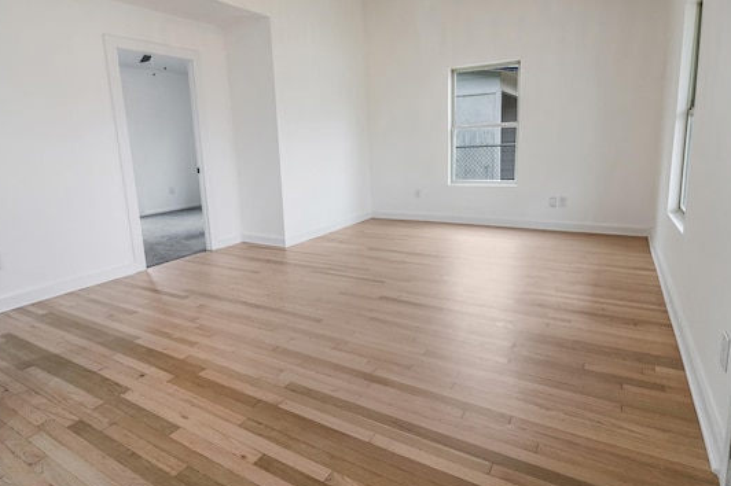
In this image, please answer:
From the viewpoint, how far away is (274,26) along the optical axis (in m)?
4.38

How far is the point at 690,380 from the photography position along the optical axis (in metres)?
1.96

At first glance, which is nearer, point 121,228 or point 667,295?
point 667,295

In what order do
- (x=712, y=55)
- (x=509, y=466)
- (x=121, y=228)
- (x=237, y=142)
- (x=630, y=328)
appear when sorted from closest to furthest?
(x=509, y=466) < (x=712, y=55) < (x=630, y=328) < (x=121, y=228) < (x=237, y=142)

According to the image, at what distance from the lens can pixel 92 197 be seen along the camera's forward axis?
12.4ft

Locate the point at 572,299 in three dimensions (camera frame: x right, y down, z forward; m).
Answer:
(1.50, 0.41, 3.06)

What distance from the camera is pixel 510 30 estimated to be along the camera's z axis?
504 centimetres

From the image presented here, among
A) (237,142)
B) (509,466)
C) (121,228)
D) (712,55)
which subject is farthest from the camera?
(237,142)

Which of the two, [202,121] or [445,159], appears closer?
[202,121]

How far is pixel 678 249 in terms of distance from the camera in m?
2.74

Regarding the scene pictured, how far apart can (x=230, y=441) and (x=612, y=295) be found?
2.75m

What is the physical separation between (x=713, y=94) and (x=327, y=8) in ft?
14.4

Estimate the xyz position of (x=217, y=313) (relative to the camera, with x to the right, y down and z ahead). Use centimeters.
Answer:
(-105, 50, 308)

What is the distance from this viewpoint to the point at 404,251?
4.56m

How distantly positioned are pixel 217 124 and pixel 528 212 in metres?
3.94

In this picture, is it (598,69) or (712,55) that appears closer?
(712,55)

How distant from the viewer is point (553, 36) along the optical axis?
4.83m

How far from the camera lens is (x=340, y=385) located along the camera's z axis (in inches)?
83.4

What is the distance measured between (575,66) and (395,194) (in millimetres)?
2827

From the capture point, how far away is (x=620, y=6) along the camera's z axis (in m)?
4.46

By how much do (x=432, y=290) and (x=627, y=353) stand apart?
4.66 feet

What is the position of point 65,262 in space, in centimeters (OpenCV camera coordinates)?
(-253, 16, 366)

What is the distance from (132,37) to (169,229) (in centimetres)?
302
